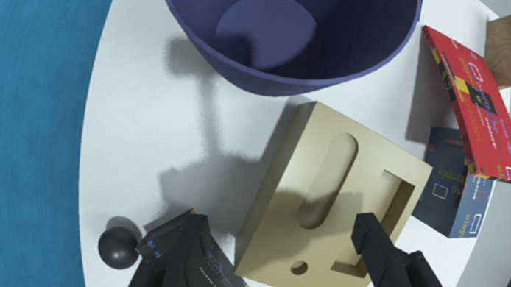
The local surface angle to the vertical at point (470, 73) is 58°.
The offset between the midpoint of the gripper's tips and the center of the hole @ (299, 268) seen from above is 48 millimeters.
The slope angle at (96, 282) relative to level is 0°.
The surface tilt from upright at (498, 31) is 0°.
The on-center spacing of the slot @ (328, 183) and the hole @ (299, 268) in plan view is 69 millimeters.
